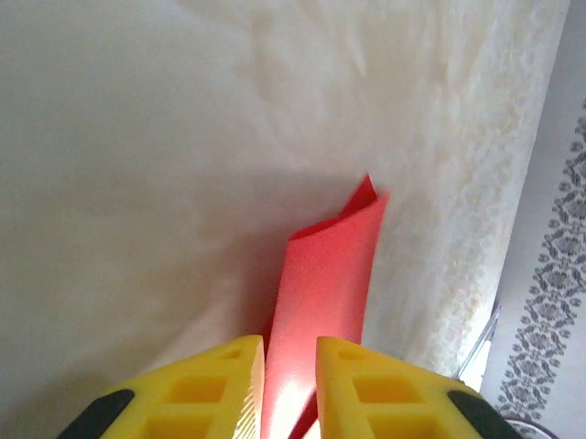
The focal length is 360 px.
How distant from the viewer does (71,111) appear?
65 mm

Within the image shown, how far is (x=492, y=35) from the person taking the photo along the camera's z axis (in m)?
0.24

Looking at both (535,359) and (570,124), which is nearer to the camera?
(570,124)

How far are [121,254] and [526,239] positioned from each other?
2.159 ft

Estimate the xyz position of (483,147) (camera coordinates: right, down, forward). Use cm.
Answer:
(16.0, -6.1, 29.0)

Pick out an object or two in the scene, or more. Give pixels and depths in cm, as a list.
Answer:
- paper (325,274): 13.9 cm

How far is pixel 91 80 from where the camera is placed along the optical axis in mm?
67

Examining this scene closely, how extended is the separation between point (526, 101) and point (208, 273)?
416 millimetres

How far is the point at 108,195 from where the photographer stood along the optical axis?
7.4cm

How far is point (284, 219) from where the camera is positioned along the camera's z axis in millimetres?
120

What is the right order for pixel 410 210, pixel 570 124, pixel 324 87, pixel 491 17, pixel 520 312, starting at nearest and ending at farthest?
pixel 324 87
pixel 410 210
pixel 491 17
pixel 570 124
pixel 520 312

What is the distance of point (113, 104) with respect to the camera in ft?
0.23

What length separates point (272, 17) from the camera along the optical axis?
95mm

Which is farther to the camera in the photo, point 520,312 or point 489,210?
point 520,312

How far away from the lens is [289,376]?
13.9 centimetres

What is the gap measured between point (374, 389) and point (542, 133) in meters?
0.61

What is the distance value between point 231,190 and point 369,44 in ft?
0.26

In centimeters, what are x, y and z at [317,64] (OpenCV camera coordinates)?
(1.0, -5.0, 11.3)
